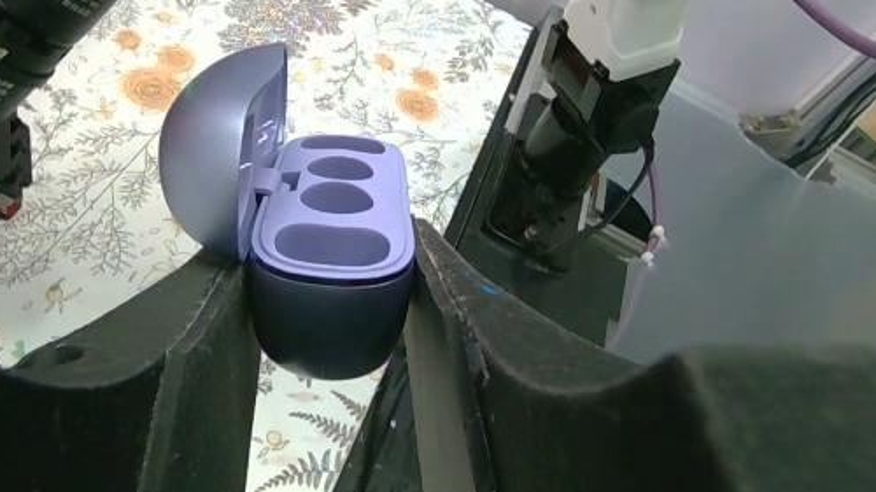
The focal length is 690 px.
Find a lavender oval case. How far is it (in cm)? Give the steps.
Location: (312, 209)
Endpoints: (210, 68), (394, 343)
Span in pixels = √((394 - 210)² + (343 - 68)²) = 331 px
Real span ≈ 5.4 cm
Depth = focal length × real span / span in pixels = 690 × 5.4 / 331 = 11.3 cm
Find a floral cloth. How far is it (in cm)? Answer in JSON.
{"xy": [402, 60], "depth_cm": 62.7}
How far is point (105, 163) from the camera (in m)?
0.439
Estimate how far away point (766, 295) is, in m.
0.563
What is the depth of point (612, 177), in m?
0.600
